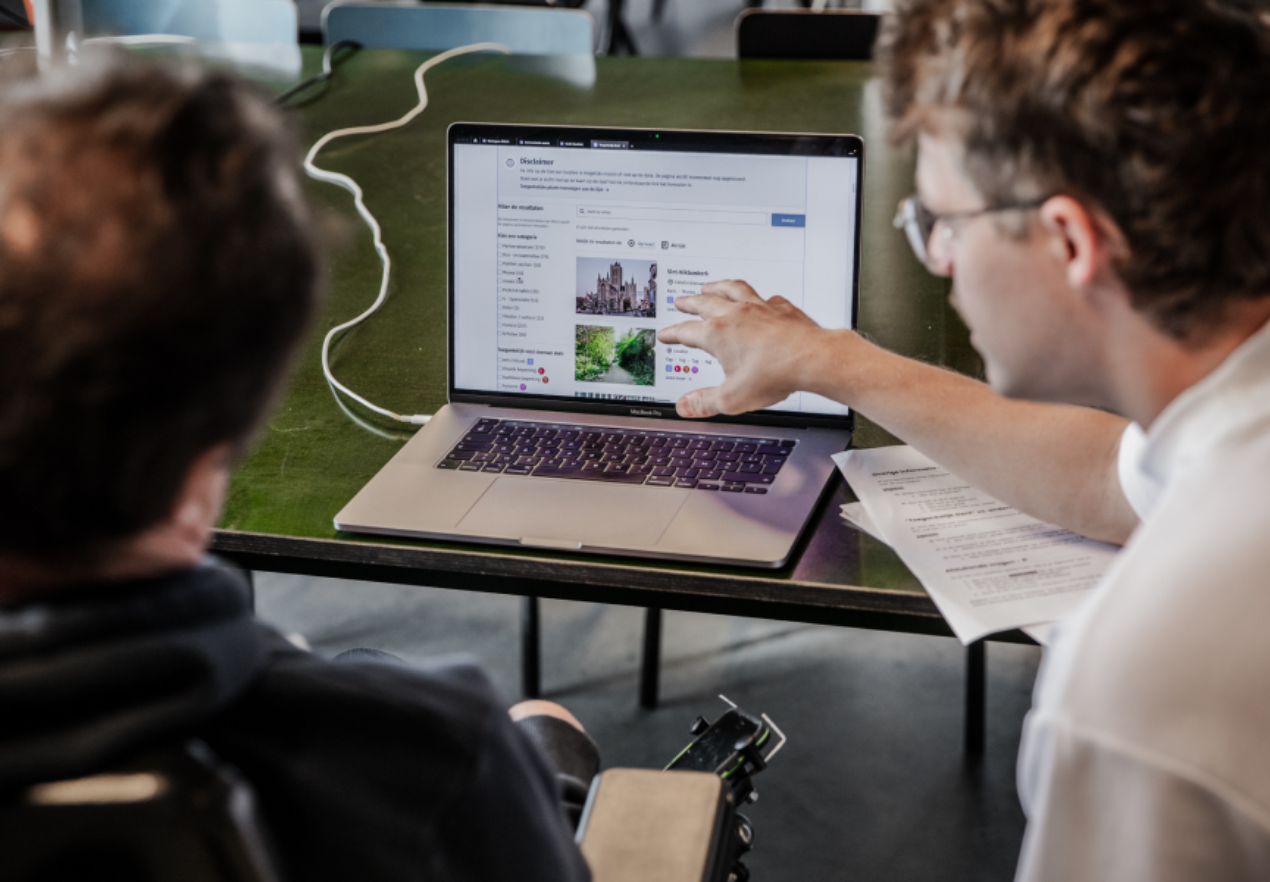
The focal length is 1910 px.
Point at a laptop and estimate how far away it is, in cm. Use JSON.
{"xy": [600, 349], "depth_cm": 165.1}
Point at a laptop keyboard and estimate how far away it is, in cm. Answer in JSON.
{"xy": [619, 454], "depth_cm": 158.8}
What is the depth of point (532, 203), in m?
1.651
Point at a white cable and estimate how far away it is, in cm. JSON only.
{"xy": [369, 216], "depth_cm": 209.3}
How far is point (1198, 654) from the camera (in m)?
1.054
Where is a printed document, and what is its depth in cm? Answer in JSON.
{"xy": [969, 544], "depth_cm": 145.7}
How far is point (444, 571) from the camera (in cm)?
146.7
